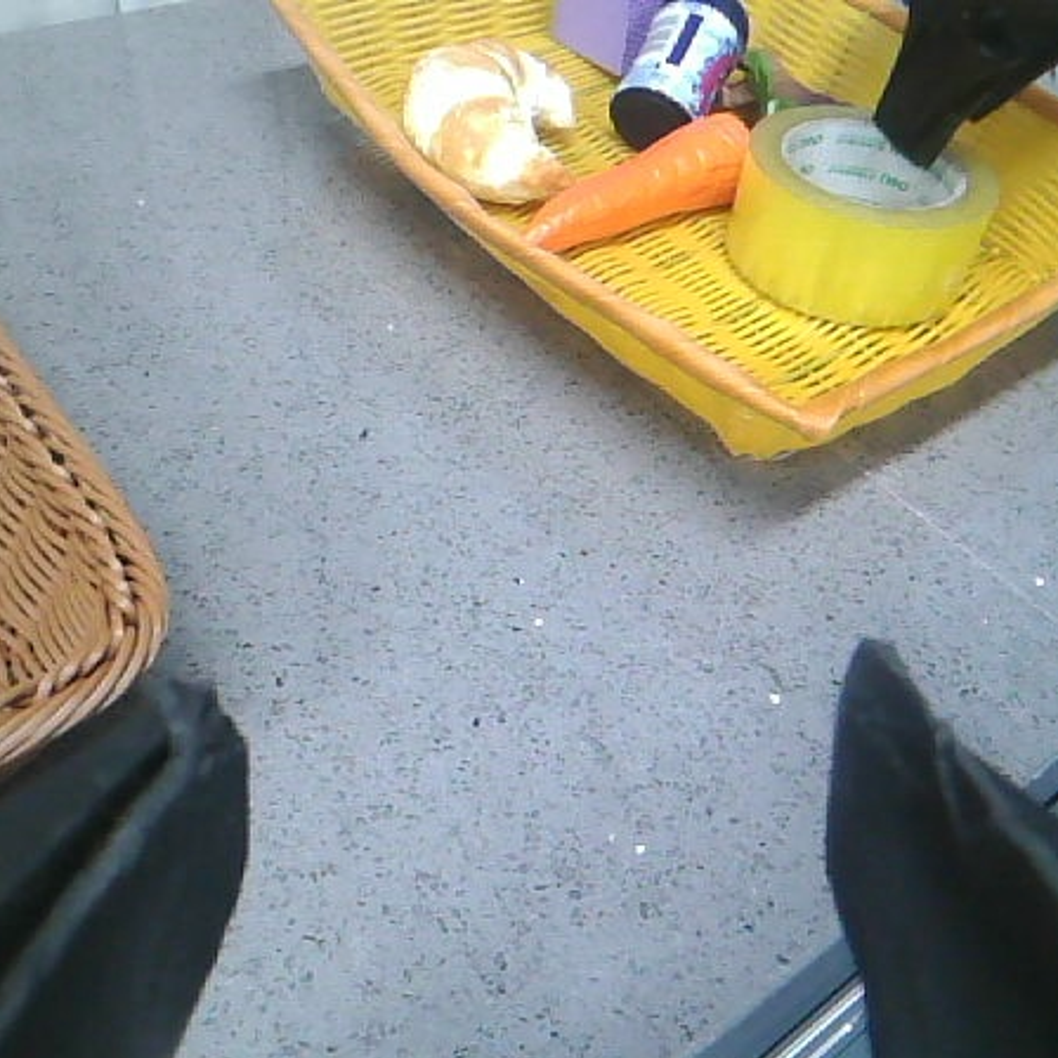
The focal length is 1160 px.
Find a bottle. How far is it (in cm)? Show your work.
Location: (671, 41)
Endpoints: (641, 47), (718, 93)
Apparent size = √((718 - 641)² + (93 - 47)²) = 90 px
Actual size ≈ 4.4 cm
Depth = focal length · actual size / apparent size = 1160 · 4.4 / 90 = 56.7 cm
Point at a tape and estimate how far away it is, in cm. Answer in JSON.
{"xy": [865, 213], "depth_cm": 47.1}
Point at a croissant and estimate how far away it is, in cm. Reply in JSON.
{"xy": [485, 121], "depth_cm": 51.5}
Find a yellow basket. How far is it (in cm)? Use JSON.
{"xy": [756, 402], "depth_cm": 38.6}
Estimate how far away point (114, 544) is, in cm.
30.2
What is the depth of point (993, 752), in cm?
36.2
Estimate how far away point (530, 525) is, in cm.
41.2
